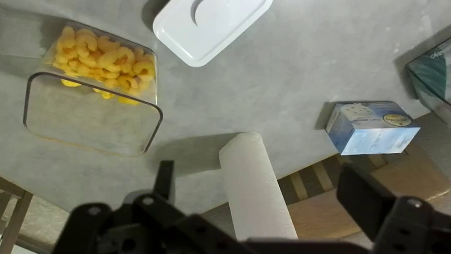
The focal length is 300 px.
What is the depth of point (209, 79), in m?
0.54
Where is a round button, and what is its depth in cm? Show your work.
Location: (212, 9)
Endpoints: (194, 11), (229, 11)
Size in pixels = 229 - 194 = 35 px
Actual size: about 5.0 cm
Depth = focal length * actual size / size in pixels = 300 * 5.0 / 35 = 42.9 cm
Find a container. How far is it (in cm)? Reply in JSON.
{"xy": [98, 114], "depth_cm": 55.4}
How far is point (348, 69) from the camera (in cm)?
55.9
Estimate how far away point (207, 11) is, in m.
0.43
